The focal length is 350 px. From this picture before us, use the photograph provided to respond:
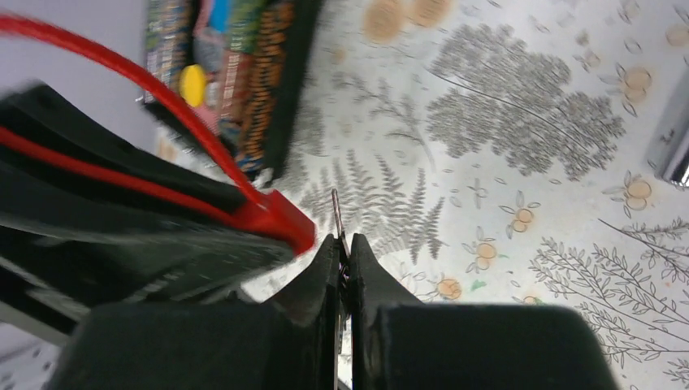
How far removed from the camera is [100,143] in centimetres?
14.9

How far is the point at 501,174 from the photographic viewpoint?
0.779 feet

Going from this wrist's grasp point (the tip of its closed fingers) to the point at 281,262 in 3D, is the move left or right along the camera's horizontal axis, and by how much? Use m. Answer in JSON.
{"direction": "left", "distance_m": 0.028}

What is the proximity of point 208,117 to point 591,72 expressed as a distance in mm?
375

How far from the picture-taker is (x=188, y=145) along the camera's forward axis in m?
0.496

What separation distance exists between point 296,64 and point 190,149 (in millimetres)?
252

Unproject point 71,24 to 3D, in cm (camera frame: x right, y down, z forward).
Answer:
(-39.5, -24.9, 49.8)

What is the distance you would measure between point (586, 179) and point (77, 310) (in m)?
0.264

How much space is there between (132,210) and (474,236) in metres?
0.213

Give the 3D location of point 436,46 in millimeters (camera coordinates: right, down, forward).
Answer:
(65, -112, 256)

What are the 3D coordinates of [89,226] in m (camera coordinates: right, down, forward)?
(-0.090, 0.010, 0.122)

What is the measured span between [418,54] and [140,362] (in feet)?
0.904

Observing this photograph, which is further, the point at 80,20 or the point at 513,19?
the point at 80,20

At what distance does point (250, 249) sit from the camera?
0.144 meters

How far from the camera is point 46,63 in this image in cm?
49.5

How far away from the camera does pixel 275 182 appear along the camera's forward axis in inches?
15.20

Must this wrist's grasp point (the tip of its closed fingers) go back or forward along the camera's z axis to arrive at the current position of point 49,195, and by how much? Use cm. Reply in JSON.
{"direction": "back", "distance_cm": 2.7}

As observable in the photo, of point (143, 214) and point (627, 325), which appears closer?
point (143, 214)

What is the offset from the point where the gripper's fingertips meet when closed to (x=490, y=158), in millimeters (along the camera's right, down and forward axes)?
(99, -46, 92)

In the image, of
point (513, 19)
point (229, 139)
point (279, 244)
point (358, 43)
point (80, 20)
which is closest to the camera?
point (279, 244)

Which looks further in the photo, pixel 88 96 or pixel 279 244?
pixel 88 96

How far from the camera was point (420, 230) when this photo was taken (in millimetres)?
282

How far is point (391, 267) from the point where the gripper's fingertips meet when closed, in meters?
0.163

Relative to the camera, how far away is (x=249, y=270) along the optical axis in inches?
5.98

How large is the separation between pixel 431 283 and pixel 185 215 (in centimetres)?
19.6

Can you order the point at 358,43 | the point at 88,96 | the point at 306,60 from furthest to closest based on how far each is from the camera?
the point at 88,96
the point at 306,60
the point at 358,43

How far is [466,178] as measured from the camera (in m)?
0.253
